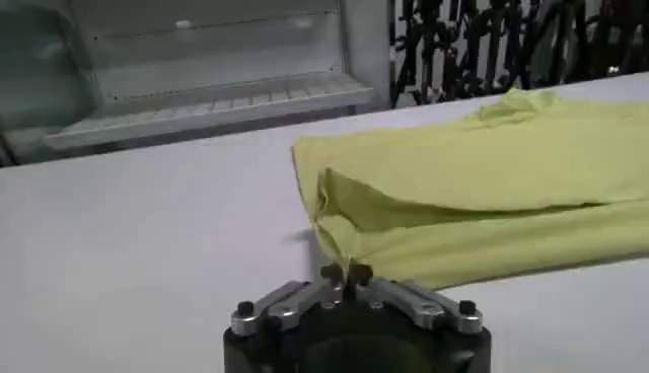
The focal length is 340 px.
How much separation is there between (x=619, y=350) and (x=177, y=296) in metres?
0.267

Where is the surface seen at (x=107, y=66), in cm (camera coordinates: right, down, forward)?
(-74.1, -42.4, 113.0)

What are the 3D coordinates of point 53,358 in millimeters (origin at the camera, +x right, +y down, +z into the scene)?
(-151, 93, 185)

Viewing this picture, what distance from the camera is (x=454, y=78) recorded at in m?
1.069

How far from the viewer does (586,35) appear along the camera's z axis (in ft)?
3.752

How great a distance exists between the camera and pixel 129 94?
46.25 inches

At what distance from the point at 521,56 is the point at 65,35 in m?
1.579

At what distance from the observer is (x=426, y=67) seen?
109.9cm

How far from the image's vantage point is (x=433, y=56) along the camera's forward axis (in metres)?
1.069

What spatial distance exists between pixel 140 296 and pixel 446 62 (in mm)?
1081

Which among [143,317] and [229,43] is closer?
[143,317]

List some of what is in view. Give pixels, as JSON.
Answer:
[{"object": "T-shirt", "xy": [486, 192]}]

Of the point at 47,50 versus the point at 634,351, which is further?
the point at 47,50

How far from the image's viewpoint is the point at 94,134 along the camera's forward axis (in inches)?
35.07

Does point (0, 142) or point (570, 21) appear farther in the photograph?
point (570, 21)

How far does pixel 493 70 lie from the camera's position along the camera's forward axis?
1.166 meters

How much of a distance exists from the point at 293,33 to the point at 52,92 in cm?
76.9

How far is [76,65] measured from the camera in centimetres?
109.8
